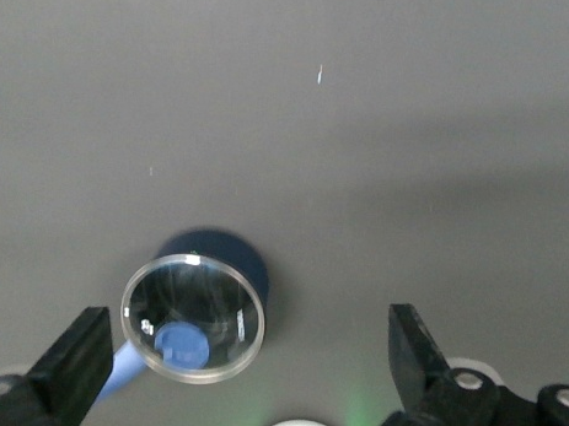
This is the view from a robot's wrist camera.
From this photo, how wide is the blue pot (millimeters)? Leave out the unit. 169
